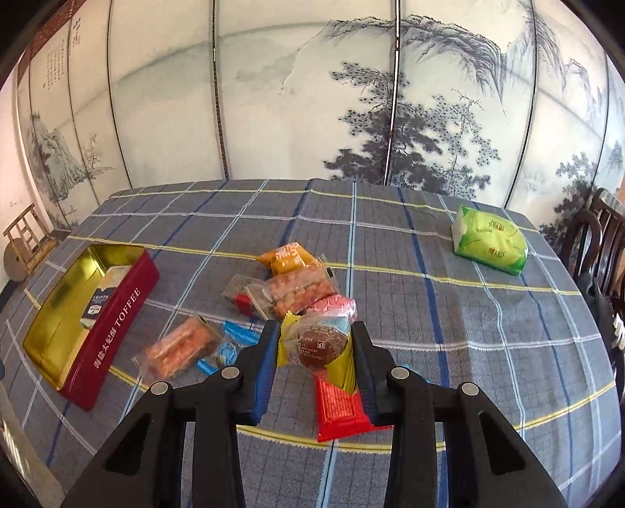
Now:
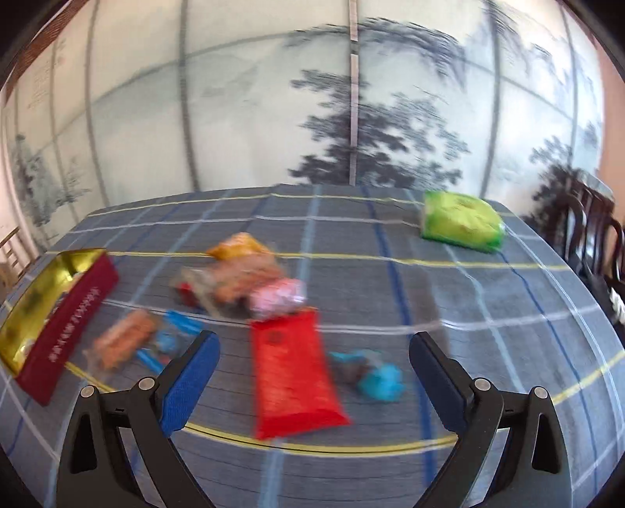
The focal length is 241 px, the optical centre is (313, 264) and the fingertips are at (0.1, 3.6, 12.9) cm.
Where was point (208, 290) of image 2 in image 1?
[266, 304]
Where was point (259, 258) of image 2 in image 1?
[313, 272]
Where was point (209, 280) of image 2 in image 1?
[267, 294]
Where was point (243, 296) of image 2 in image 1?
[301, 312]
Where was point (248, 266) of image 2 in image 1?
[304, 281]
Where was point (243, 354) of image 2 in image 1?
[299, 363]
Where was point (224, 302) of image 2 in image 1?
[283, 317]
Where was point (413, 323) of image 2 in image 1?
[444, 342]
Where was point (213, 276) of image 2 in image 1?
[271, 291]
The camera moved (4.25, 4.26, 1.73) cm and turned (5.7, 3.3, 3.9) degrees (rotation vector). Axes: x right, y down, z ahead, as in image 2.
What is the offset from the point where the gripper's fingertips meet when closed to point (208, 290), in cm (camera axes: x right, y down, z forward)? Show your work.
In image 1: (266, 304)
Lens distortion: too large to triangulate
Depth ~ 20.9 cm
Right of the camera ~ -9.8 cm
Down from the camera ~ 2.4 cm
Offset = (right, down, depth) - fingertips = (-9.8, 2.4, 20.9) - (0.1, 3.6, 12.9) = (-9.9, -1.2, 8.0) cm
Is that point where the fingertips would close? no
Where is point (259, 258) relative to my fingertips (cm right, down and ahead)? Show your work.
In image 1: (313, 272)
Lens distortion: small
Corrected for the turn = (313, 272) rotated by (-5.7, -3.3, -3.9) degrees = (300, 297)
Parallax in x = 300 - 259 = 41 px
Pixels from centre = 300 - 313 = -13 px
Depth = (focal length * move right - pixels from centre * move ahead) / parallax = (241 * 4.25 - (-13) * 1.73) / 41 = (1024.25 - (-22.49)) / 41 = 1046.74 / 41 = 25.5 cm
Right of the camera = (x - centre x) * depth / focal length = (259 - 313) * 25.5 / 241 = -5.7 cm
Down from the camera = (y - centre y) * depth / focal length = (258 - 264) * 25.5 / 241 = -0.6 cm
Offset = (right, down, depth) - fingertips = (-5.7, -0.6, 25.5) - (0.1, 3.6, 12.9) = (-5.8, -4.2, 12.6) cm
Is that point where the fingertips would close? no
